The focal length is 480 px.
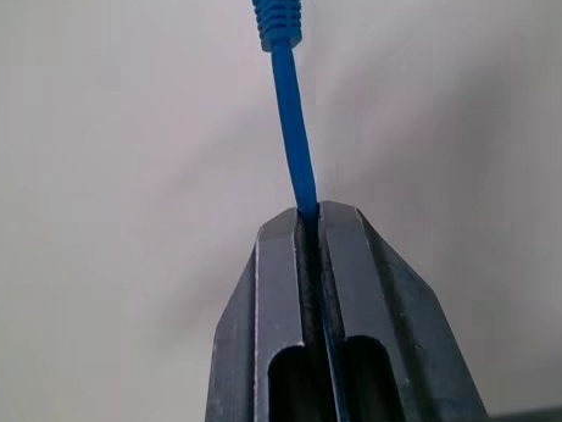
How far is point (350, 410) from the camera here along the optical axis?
0.06m

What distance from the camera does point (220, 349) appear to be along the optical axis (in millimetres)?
68

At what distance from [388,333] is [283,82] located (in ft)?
0.17

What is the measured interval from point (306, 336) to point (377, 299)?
0.037 ft

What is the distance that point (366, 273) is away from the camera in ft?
0.24

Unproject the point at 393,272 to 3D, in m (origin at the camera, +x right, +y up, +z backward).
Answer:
(0.017, -0.009, -0.073)

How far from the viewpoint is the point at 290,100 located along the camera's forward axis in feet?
0.30

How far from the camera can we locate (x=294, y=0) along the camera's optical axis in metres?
0.10

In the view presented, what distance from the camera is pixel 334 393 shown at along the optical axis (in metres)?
0.06

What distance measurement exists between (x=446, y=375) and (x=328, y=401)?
0.60 inches

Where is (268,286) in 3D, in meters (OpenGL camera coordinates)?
(-0.002, -0.011, -0.074)

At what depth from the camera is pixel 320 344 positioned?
68 mm

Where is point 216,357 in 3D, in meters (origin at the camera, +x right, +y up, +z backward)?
(-0.009, -0.020, -0.067)

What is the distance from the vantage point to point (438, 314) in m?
0.07

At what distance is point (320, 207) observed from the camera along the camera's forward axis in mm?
92
